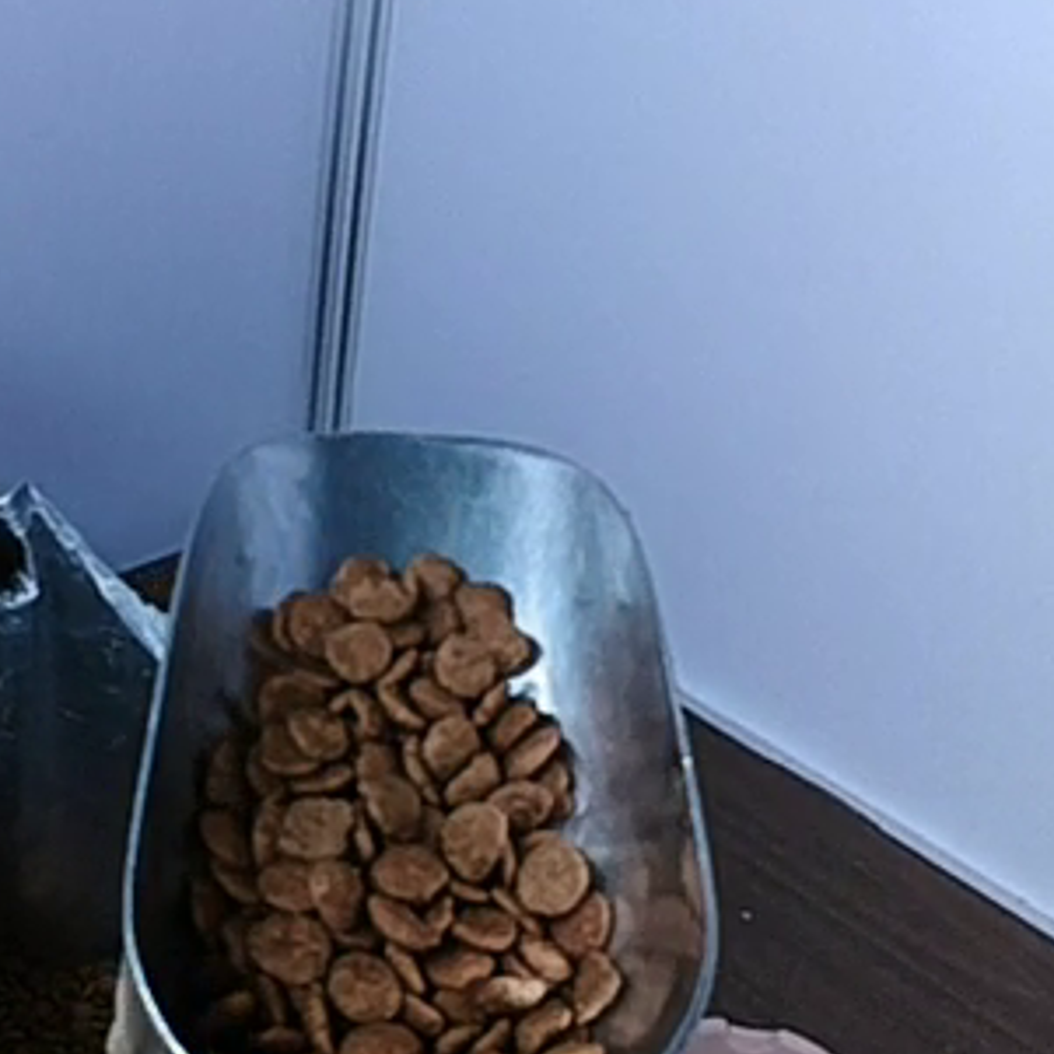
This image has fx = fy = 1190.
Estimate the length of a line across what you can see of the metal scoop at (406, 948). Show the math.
Actual span ≈ 5.5 cm
Opposite edges: (131, 948), (716, 948)
Apparent span = 716 - 131 = 585 px
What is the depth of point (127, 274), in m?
0.814
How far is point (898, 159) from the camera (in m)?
0.605
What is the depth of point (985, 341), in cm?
60.2
